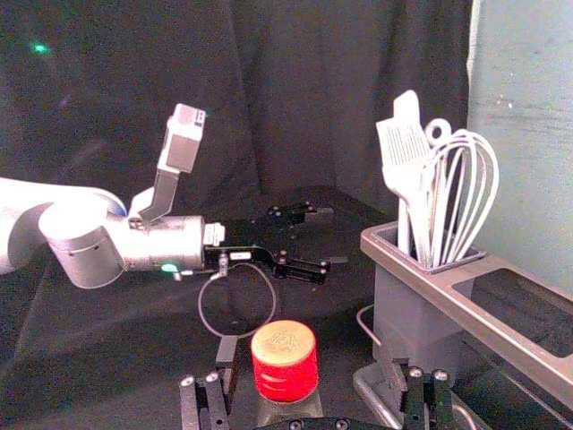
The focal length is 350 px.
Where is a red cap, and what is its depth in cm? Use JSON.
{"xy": [283, 345], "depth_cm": 15.5}
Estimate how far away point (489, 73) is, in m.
0.741
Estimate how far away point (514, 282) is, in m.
0.209
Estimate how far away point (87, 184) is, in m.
0.727
